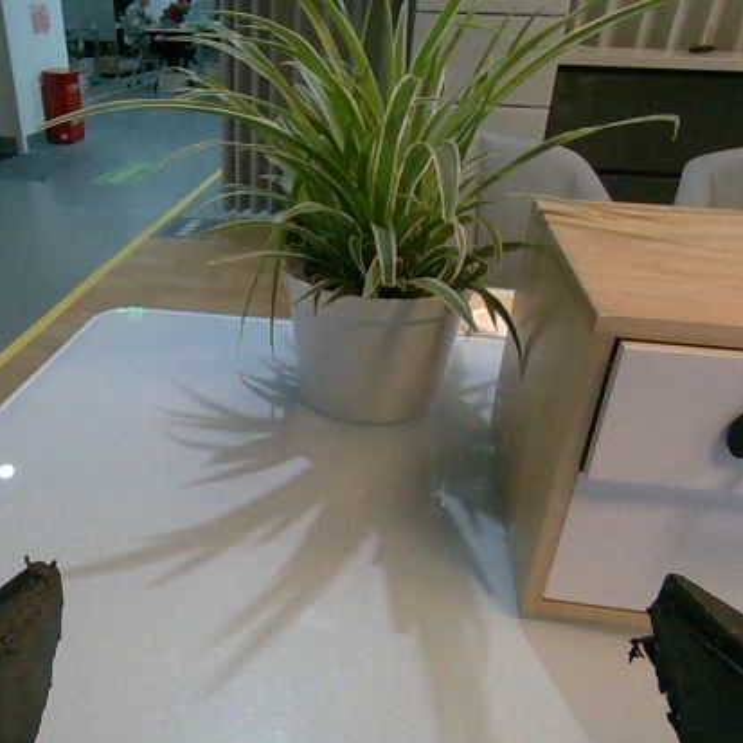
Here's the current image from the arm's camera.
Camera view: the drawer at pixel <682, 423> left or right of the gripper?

right

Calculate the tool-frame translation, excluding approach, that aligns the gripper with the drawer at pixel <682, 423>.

19.2 centimeters right and 10.3 centimeters down

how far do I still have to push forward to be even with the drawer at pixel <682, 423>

23.9 centimeters

